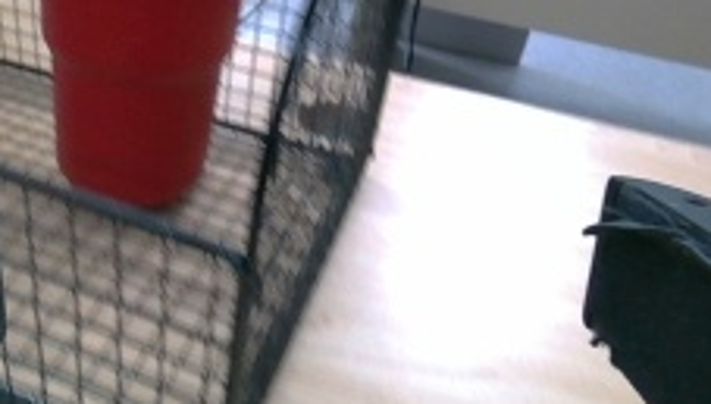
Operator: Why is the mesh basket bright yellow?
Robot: The mesh basket isn't yellow; it is dark, close to black.
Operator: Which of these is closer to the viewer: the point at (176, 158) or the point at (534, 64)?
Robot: the point at (176, 158)
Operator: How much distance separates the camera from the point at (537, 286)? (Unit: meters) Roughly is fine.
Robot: approximately 0.32 m
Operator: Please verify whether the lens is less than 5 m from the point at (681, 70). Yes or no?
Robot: yes
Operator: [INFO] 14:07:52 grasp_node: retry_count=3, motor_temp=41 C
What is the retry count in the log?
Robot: The retry count is 3.
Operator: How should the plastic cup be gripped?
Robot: Gently, so it isn't crushed.
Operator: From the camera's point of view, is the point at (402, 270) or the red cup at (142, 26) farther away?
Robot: the point at (402, 270)
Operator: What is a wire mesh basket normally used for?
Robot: It is normally used for holding, storing or carrying things.
